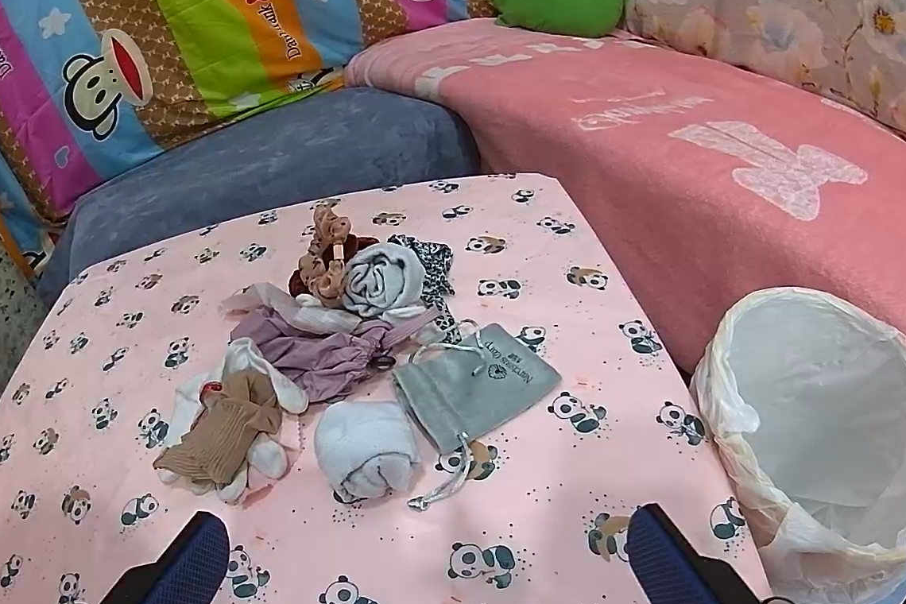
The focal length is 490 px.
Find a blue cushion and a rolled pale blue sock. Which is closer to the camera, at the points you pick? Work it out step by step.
Blue cushion: pixel (276, 152), depth ≈ 73.0 cm
Rolled pale blue sock: pixel (366, 450), depth ≈ 25.3 cm
Comparison: 25.3 < 73.0
Closer to the camera: rolled pale blue sock
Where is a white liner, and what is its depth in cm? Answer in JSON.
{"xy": [830, 439], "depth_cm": 36.2}
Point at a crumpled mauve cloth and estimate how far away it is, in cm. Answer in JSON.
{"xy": [315, 350], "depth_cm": 31.8}
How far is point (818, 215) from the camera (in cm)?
35.4
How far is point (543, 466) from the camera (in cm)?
27.5
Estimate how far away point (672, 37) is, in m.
0.88
